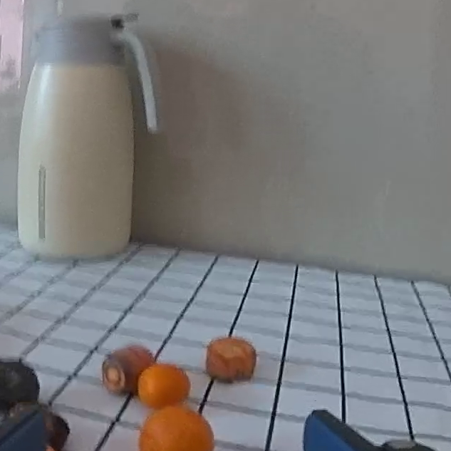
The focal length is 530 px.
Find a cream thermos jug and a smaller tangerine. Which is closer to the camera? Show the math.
Cream thermos jug: pixel (78, 127), depth ≈ 52.9 cm
Smaller tangerine: pixel (164, 385), depth ≈ 32.4 cm
Depths: 32.4 < 52.9
Closer to the camera: smaller tangerine
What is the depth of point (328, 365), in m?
0.402
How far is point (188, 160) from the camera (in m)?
0.622
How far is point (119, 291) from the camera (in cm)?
51.5
